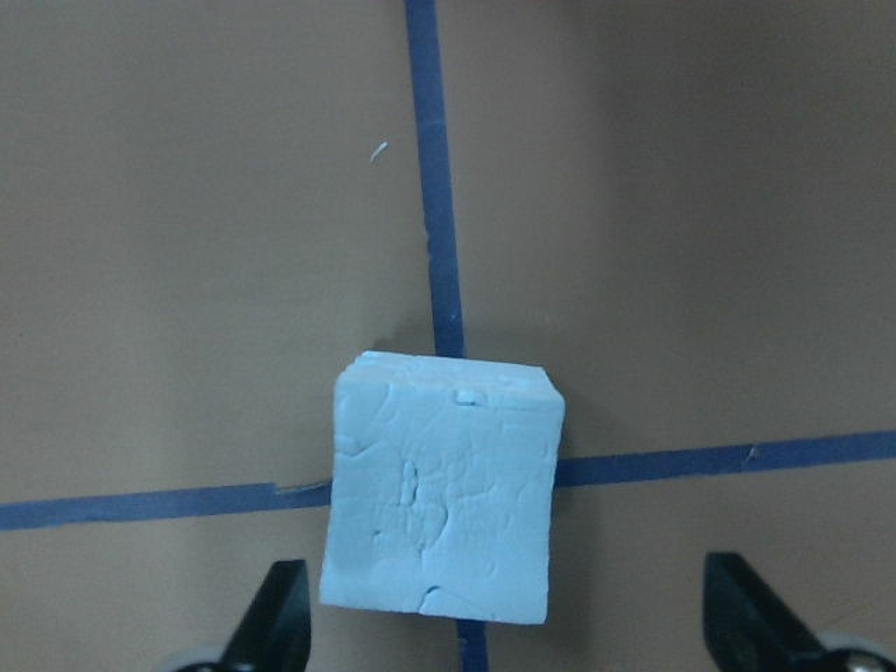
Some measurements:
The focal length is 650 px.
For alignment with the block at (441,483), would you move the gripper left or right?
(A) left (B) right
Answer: A
